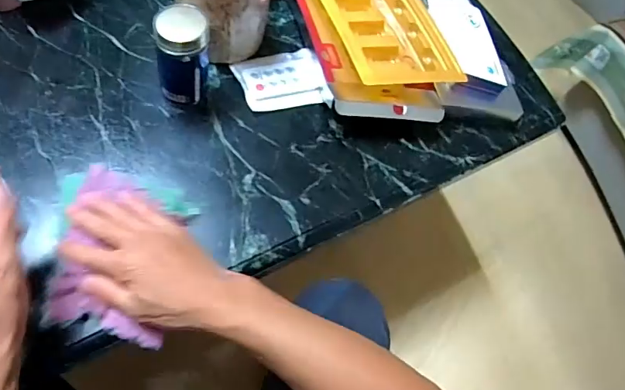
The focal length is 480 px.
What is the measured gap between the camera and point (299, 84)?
0.527m

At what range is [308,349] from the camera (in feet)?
1.156

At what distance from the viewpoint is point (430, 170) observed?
21.21 inches

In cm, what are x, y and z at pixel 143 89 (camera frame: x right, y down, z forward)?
(-17.2, -11.9, 48.7)

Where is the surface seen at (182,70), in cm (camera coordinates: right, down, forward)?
(-11.8, -12.5, 44.9)

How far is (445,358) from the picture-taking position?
1.055m

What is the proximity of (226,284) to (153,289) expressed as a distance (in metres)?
0.059

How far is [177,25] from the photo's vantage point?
40.3 cm

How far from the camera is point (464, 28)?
0.574m

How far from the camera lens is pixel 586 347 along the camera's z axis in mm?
1266

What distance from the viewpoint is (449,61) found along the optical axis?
0.522m

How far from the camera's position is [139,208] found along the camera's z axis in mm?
420

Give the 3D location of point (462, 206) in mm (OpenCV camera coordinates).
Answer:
(380, 10, 1164)
